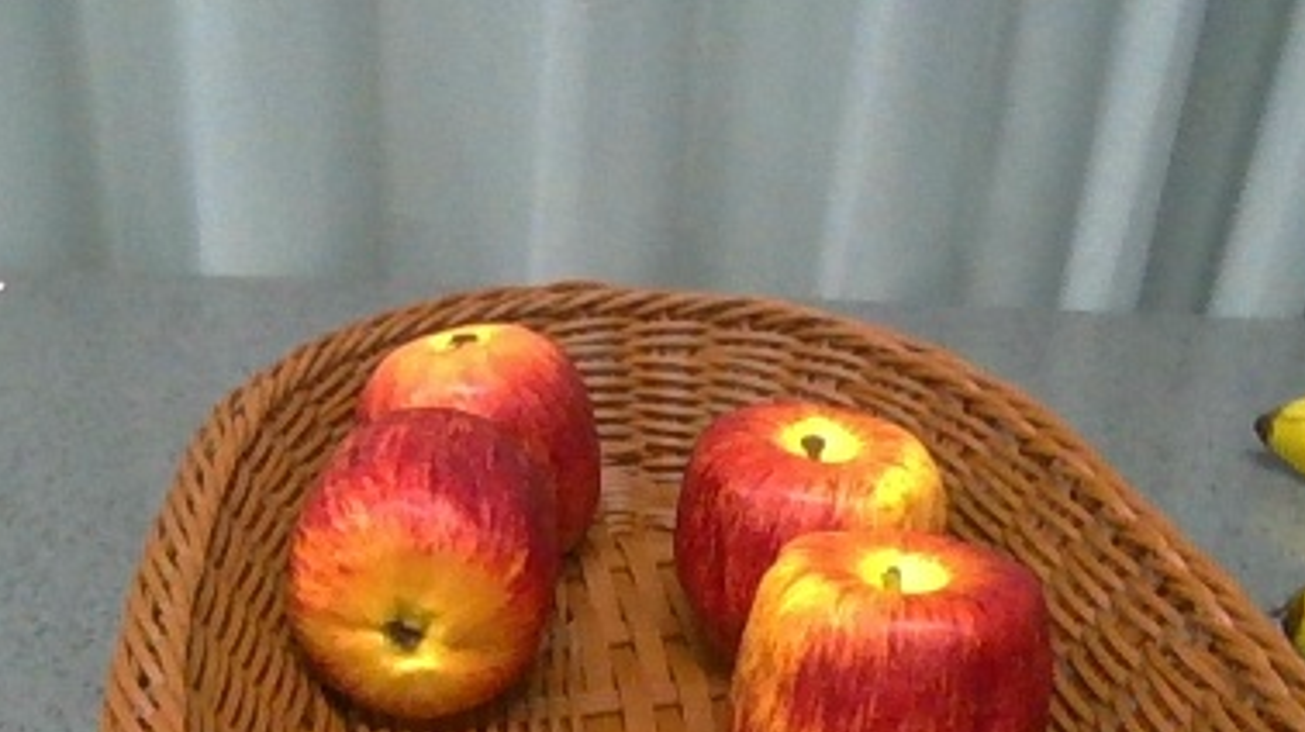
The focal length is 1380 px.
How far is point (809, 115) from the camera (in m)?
0.648
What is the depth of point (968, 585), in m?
0.282
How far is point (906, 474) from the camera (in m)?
0.338
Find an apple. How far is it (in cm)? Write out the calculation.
Pixel: (895, 650)
Edges: (733, 690), (1051, 690)
Size in pixels = 1051 - 733 = 318 px
Actual size: about 6.4 cm
Distance = focal length * actual size / size in pixels = 1380 * 6.4 / 318 = 27.8 cm
